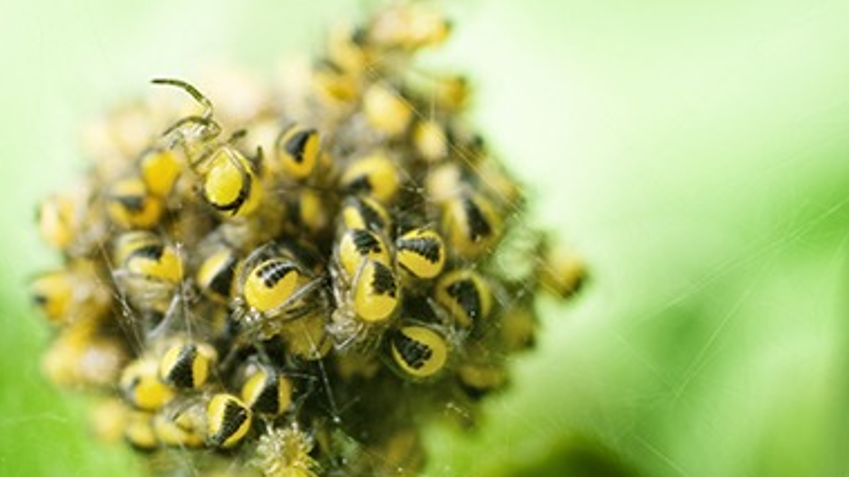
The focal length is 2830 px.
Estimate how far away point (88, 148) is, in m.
0.07
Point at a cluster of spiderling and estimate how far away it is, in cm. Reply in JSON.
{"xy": [296, 272], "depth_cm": 6.2}
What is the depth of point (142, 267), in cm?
6.4
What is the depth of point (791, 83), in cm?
7.0
